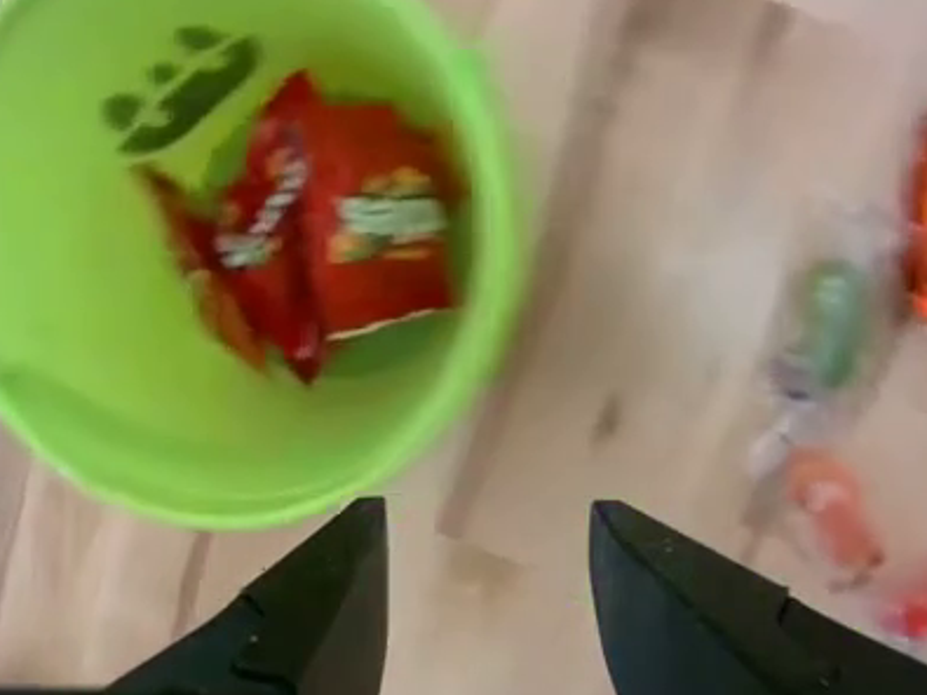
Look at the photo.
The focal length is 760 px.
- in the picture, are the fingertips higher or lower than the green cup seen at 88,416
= lower
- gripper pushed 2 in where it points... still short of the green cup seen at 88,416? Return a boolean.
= true
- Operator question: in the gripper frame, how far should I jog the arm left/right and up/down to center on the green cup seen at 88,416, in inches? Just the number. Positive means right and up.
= [-4.1, -0.9]
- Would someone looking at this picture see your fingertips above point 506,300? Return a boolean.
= false
